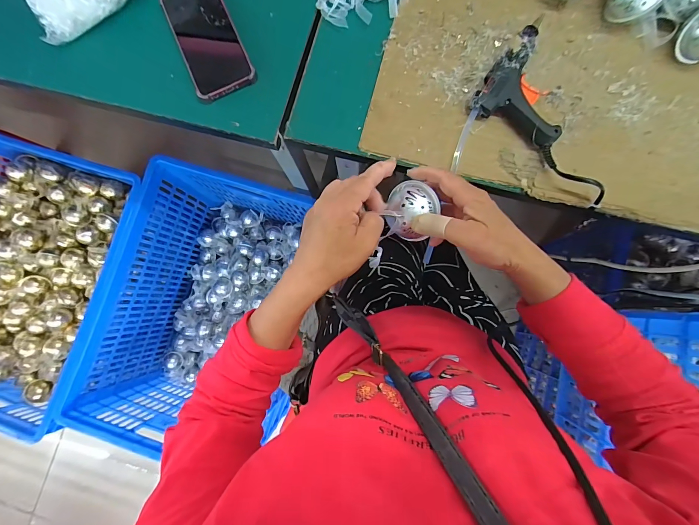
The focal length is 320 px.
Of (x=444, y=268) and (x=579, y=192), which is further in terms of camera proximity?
(x=444, y=268)

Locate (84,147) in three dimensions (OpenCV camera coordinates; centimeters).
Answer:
(-107.6, -46.4, 128.7)

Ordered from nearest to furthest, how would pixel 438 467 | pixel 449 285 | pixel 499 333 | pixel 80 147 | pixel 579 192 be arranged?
pixel 438 467, pixel 579 192, pixel 499 333, pixel 449 285, pixel 80 147

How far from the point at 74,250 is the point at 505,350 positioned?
1.060 meters

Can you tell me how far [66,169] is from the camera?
3.007 ft

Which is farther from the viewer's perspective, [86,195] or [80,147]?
[80,147]

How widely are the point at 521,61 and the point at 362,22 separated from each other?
20.9 cm

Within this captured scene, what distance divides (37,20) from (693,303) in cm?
110.0

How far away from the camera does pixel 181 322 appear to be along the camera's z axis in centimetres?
104.5

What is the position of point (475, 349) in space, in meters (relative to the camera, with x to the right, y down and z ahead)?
(0.142, 0.098, 0.359)

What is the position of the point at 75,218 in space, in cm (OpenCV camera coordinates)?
(-75.2, -12.1, 87.3)

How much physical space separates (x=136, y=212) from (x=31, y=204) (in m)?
0.388

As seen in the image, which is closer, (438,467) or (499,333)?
(438,467)

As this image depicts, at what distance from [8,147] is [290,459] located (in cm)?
124.0

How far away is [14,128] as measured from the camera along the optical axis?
1.363 m

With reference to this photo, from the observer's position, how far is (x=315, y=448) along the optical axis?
218 mm

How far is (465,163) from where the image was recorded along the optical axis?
0.388 meters

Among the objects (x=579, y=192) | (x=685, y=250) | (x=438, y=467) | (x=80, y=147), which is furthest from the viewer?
(x=80, y=147)

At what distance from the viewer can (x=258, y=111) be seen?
1.368 feet

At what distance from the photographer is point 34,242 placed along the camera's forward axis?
86.4 centimetres

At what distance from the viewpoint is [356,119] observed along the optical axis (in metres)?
0.408

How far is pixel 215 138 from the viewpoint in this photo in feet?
4.338

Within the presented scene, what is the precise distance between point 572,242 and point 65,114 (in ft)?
6.620
